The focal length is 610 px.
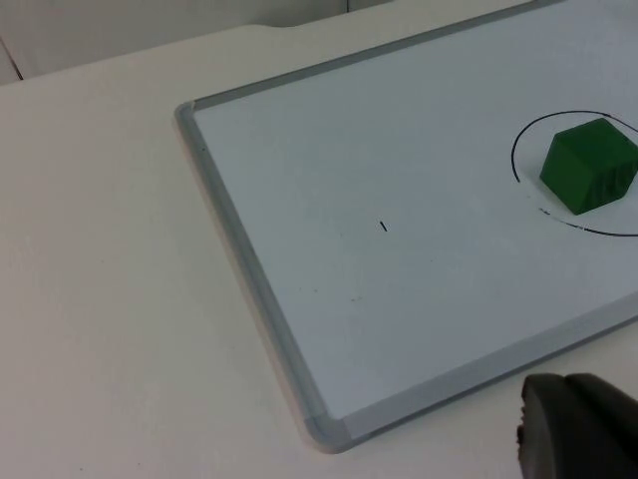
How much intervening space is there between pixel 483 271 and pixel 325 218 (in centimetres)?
13.5

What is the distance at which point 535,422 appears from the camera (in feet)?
0.36

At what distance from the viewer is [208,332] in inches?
17.53

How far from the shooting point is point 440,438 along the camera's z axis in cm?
38.8

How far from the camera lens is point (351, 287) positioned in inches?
18.21

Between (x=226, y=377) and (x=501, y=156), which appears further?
(x=501, y=156)

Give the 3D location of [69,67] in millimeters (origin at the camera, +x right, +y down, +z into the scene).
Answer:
(-280, -202, 681)

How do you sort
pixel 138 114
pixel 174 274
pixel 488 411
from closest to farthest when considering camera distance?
pixel 488 411 → pixel 174 274 → pixel 138 114

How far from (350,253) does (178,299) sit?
0.14 m

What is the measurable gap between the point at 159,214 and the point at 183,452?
215 millimetres

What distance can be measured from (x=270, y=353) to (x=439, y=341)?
0.390 feet

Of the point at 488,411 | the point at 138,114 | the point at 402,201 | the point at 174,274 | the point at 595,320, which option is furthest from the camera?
the point at 138,114

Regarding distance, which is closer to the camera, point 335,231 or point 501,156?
point 335,231

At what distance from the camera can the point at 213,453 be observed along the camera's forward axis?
38.7 centimetres

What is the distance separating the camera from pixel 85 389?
0.42 m

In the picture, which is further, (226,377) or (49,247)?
(49,247)

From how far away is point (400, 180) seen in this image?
1.754ft

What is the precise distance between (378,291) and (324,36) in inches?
14.33

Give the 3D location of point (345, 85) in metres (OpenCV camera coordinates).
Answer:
(0.023, -0.169, 0.627)

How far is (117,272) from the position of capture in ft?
1.59

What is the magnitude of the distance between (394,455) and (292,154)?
0.29 meters

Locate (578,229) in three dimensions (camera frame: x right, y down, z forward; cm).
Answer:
(20.4, -1.7, 49.1)

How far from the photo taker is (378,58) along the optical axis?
65.5cm
